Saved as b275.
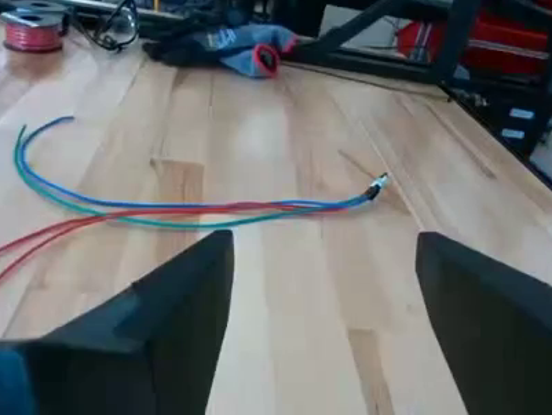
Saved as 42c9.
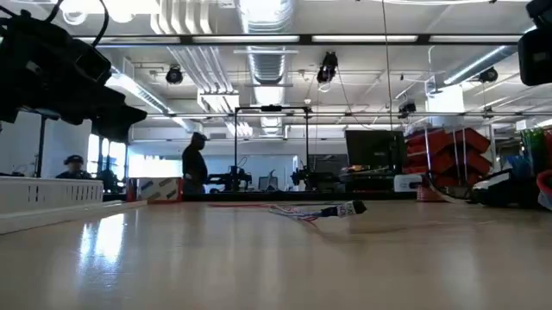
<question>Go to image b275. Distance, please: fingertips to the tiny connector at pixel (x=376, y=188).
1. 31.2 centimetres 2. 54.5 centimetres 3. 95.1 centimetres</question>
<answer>1</answer>
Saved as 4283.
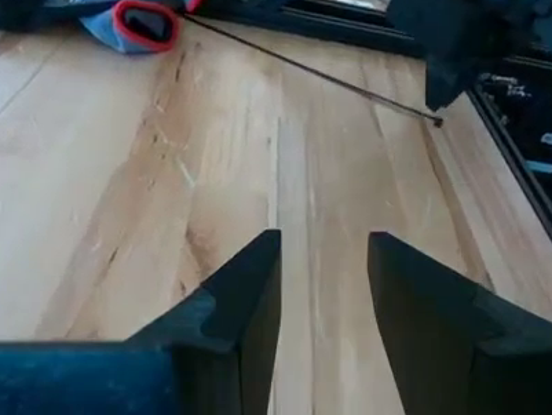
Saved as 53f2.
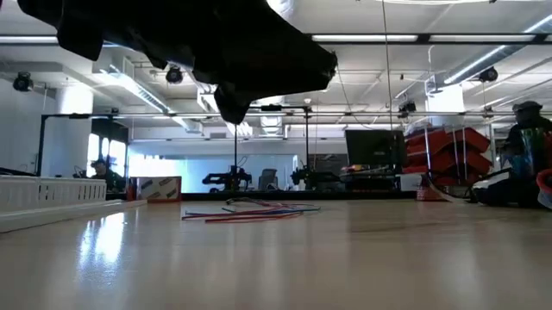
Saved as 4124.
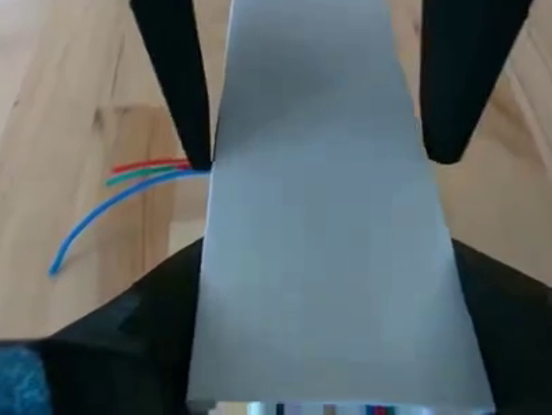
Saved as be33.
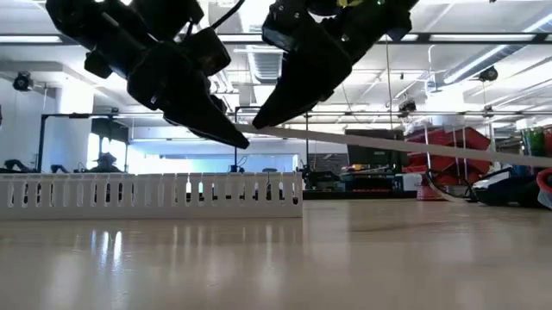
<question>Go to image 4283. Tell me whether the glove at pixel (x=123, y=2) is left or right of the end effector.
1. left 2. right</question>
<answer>1</answer>
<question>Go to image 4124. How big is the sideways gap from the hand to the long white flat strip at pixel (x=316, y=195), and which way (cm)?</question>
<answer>left: 0.4 centimetres</answer>
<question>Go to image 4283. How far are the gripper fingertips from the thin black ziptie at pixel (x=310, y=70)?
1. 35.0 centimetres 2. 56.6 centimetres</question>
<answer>1</answer>
